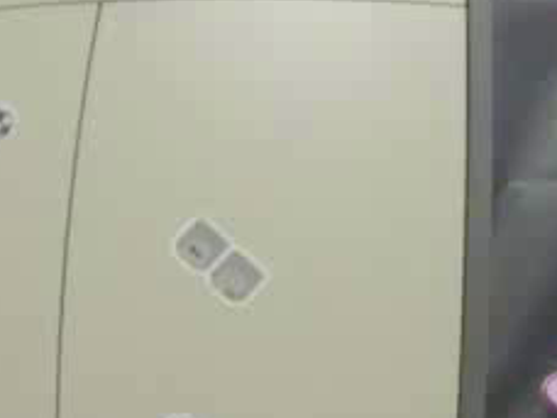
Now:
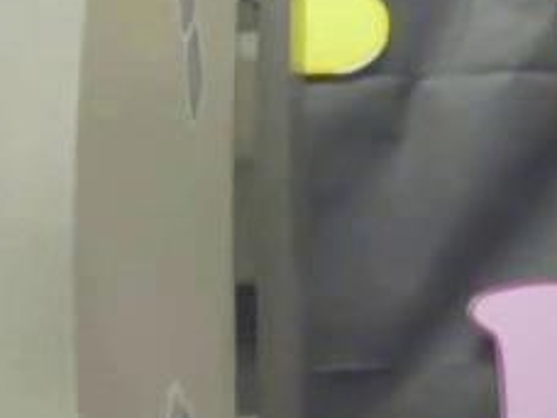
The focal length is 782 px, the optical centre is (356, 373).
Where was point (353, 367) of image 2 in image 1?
out of view
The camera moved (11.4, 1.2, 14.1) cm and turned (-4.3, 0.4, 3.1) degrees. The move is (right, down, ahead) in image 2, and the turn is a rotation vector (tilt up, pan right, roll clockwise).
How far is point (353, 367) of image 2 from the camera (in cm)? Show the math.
Same point in image 1: out of view, so can't triangulate
Depth by eye ~ 92.1 cm
